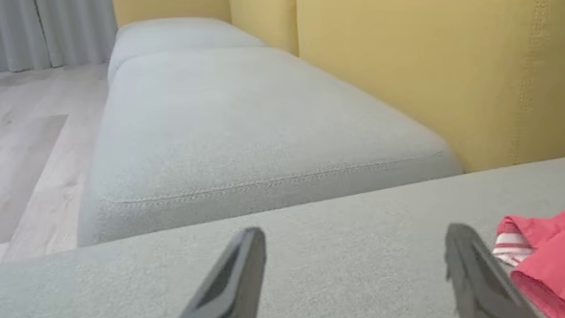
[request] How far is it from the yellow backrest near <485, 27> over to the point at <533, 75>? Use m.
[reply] 0.109 meters
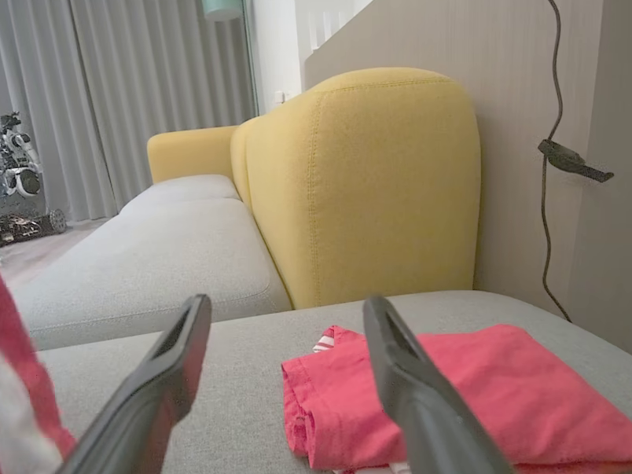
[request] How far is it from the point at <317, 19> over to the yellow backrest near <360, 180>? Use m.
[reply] 1.470 meters
